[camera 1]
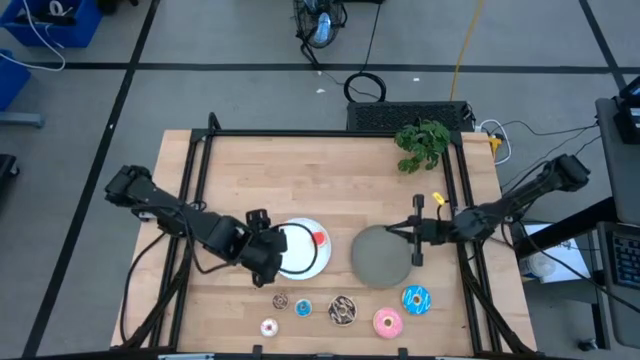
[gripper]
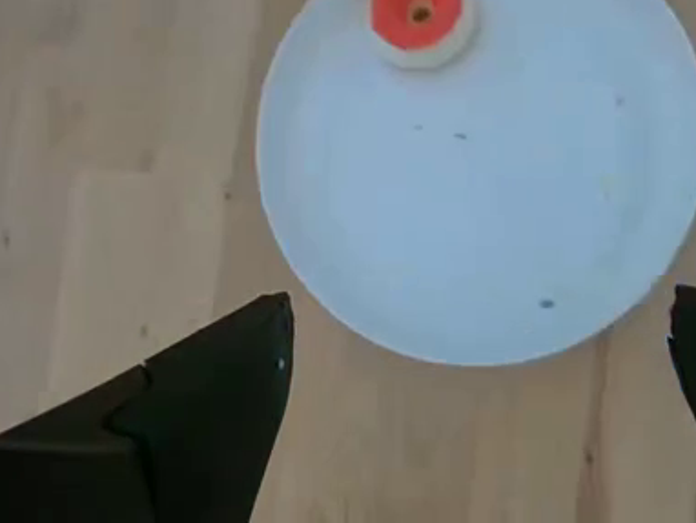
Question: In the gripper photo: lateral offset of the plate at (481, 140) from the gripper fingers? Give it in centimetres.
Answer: 1.8 cm to the right

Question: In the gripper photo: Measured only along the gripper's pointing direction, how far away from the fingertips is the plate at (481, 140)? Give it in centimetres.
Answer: 17.7 cm

